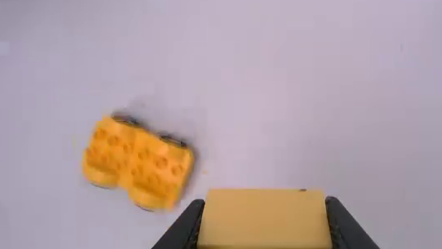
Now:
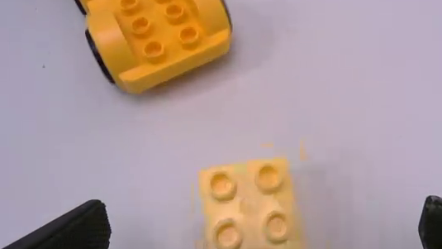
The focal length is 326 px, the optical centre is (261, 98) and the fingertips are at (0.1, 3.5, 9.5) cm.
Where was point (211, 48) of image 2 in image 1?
[187, 169]
